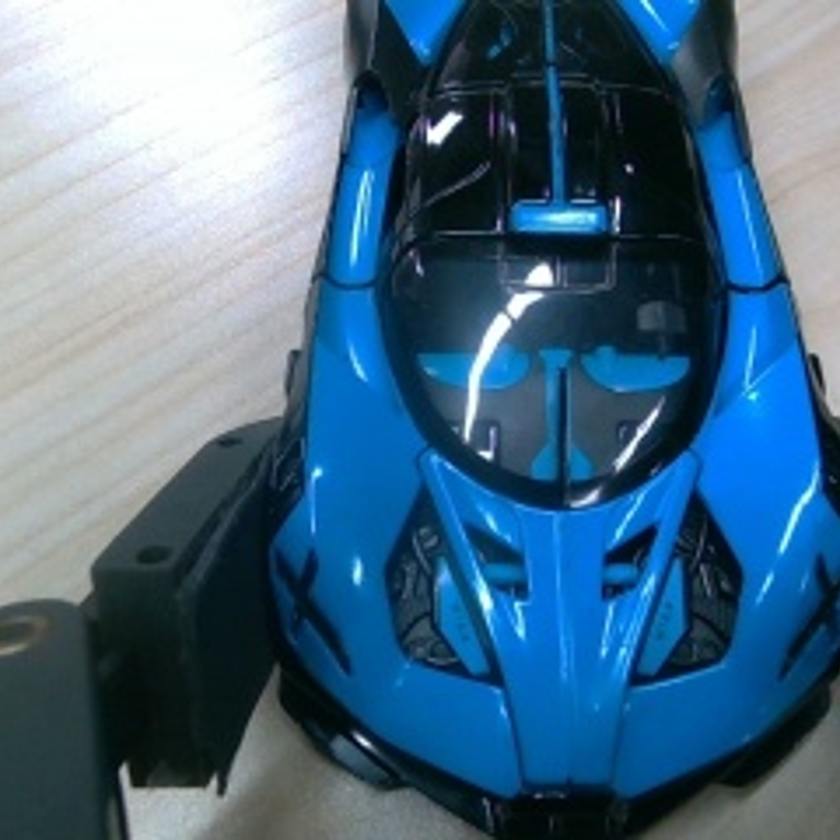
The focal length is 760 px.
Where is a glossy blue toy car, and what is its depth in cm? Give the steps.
Position in the image: (565, 551)
Edge pixels: (288, 418), (827, 418)
Size in pixels = 827 - 288 = 539 px
Actual size: about 5.7 cm
Depth = focal length * actual size / size in pixels = 760 * 5.7 / 539 = 8.0 cm
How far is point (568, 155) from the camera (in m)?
0.085
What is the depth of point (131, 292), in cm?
13.0
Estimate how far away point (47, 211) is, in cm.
14.0
